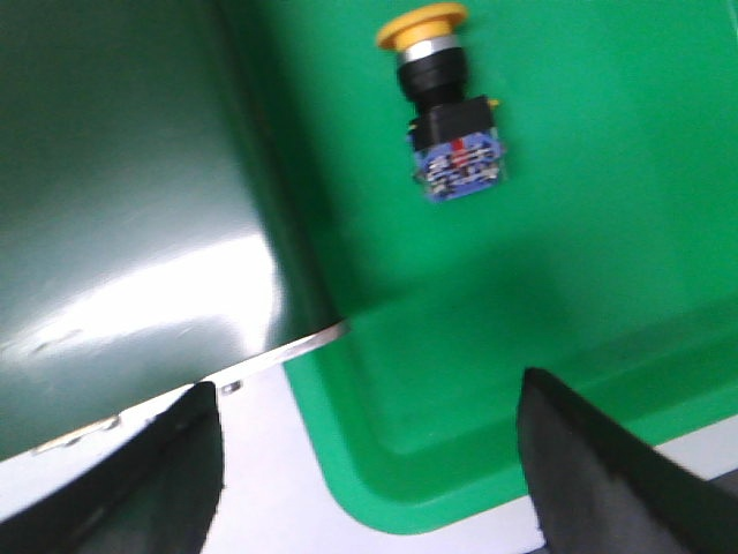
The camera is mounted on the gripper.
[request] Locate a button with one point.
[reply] (444, 104)
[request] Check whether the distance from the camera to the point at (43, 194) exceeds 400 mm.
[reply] no
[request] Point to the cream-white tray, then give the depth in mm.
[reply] can't see any cream-white tray
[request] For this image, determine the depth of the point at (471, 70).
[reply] 261 mm
